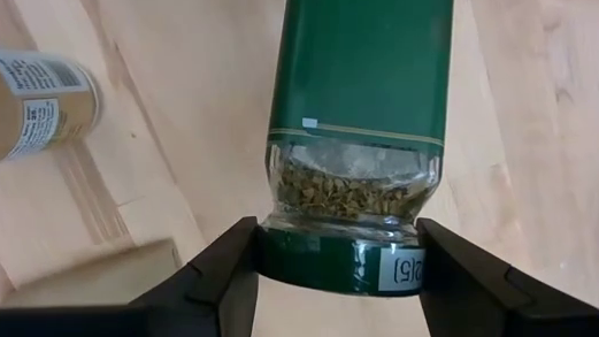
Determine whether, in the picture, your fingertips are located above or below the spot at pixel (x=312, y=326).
above
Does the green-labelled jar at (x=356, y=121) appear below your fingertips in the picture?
no
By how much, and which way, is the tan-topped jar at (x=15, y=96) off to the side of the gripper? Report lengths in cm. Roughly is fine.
left by 14
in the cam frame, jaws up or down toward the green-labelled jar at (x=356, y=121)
up
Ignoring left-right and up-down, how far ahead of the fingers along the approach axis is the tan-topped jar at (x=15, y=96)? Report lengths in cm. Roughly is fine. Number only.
7
